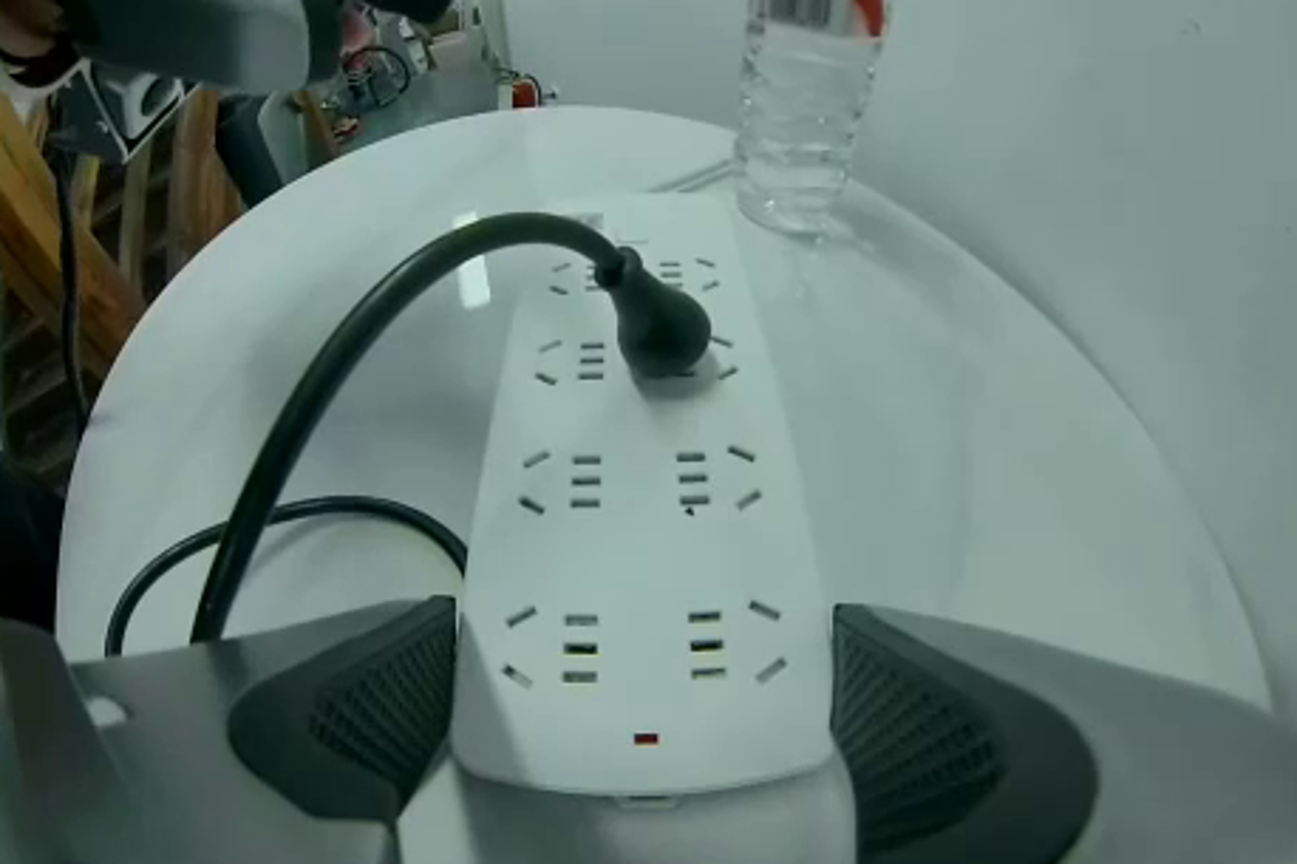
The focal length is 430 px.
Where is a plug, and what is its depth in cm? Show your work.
Pixel: (664, 330)
Edge pixels: (619, 344), (673, 290)
Apparent size = √((673 - 619)² + (344 - 290)²) = 76 px
Actual size ≈ 2.3 cm
Distance from the camera = focal length · actual size / apparent size = 430 · 2.3 / 76 = 13.0 cm
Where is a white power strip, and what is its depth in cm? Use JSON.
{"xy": [644, 635], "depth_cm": 9.4}
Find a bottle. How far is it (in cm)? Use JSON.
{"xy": [814, 69], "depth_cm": 15.5}
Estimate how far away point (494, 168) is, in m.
0.287
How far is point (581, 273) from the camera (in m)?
0.168
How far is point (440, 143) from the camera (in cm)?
32.2
